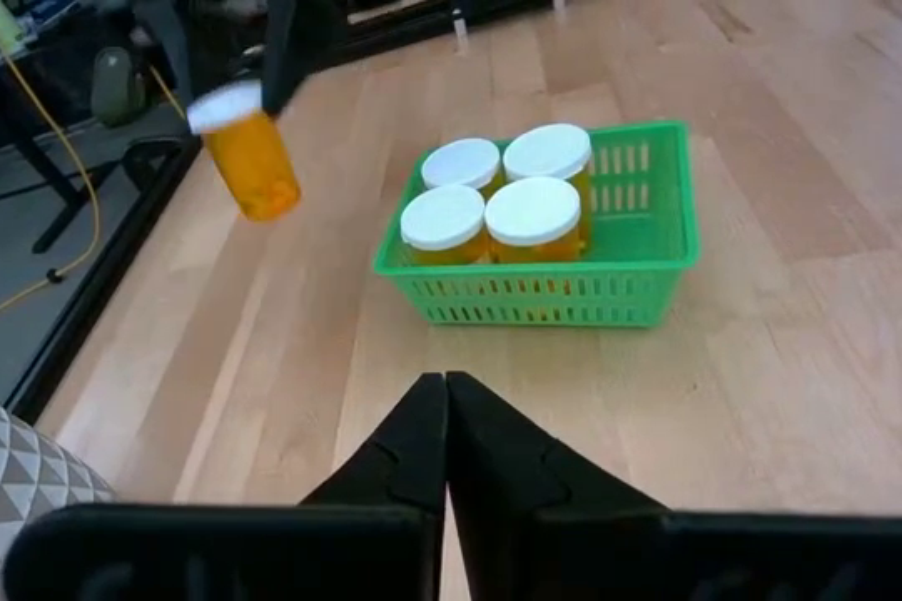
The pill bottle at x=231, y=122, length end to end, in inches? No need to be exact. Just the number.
3

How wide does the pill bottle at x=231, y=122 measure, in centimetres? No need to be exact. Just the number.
4

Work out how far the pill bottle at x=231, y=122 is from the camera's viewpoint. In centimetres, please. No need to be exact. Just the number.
28

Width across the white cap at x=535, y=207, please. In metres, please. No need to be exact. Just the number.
0.04

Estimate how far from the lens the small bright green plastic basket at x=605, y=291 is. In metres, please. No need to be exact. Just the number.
0.25

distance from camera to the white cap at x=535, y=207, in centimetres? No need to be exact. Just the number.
26

